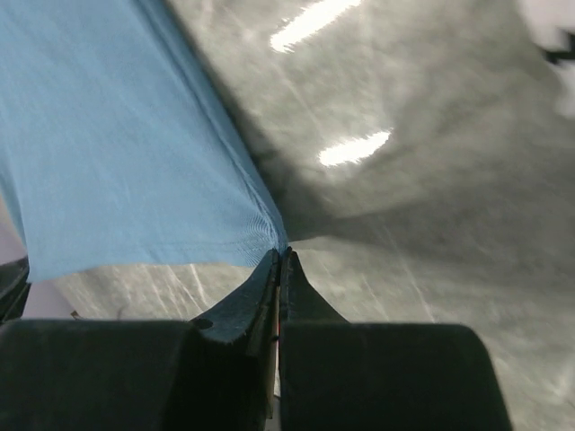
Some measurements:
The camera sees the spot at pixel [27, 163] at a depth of 316 millimeters.
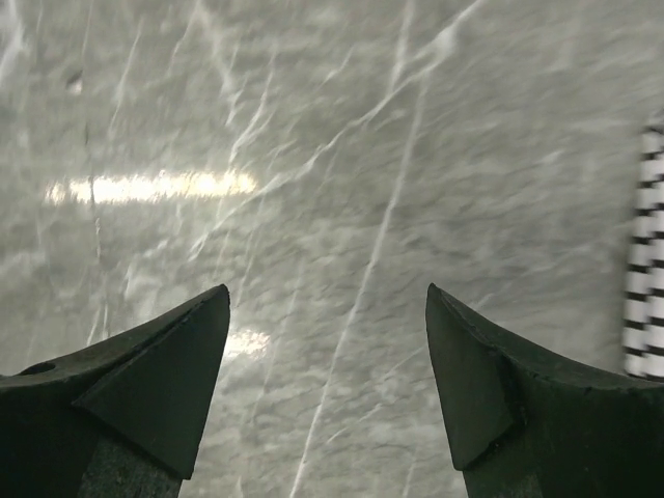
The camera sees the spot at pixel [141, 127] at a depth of 254 millimeters.
